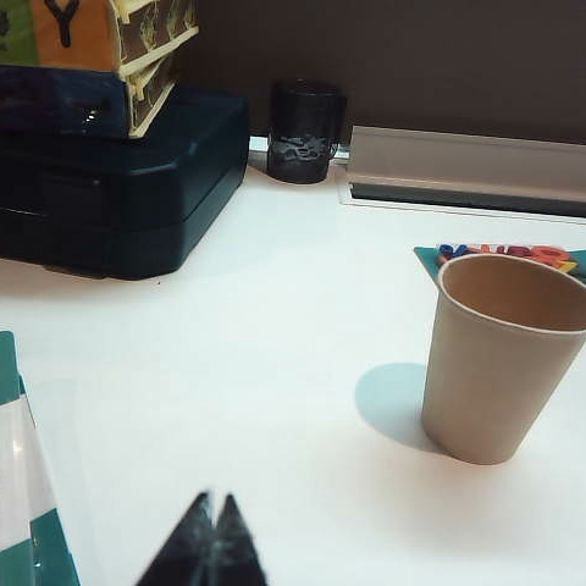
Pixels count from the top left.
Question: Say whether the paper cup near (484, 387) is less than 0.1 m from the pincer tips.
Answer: nope

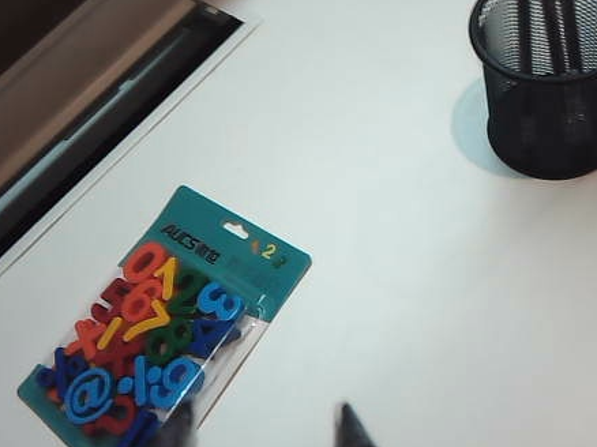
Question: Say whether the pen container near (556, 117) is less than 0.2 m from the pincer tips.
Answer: nope

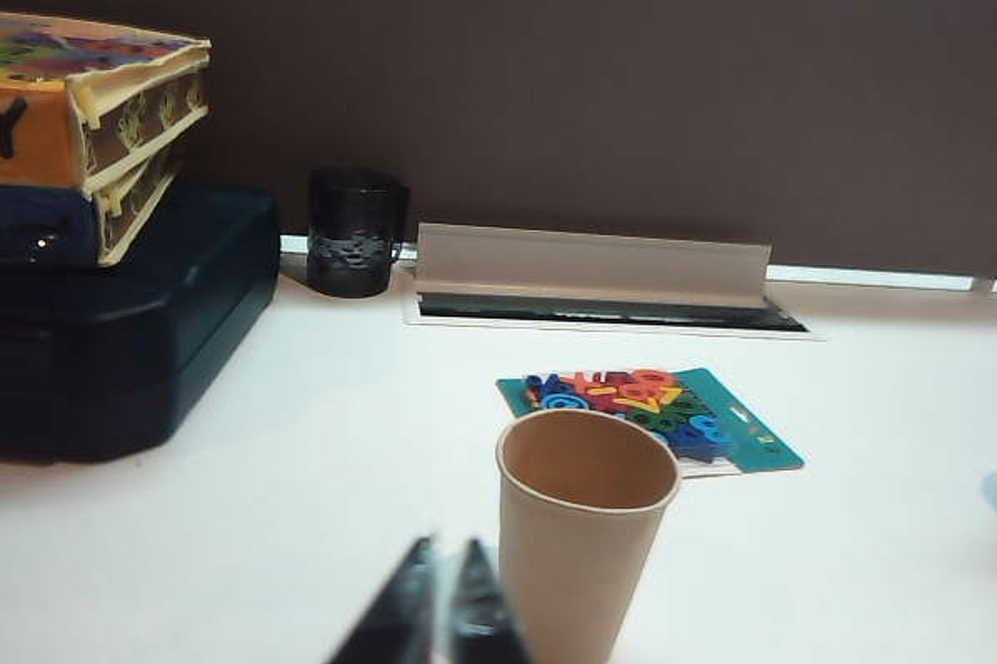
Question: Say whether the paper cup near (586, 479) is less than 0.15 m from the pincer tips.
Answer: nope

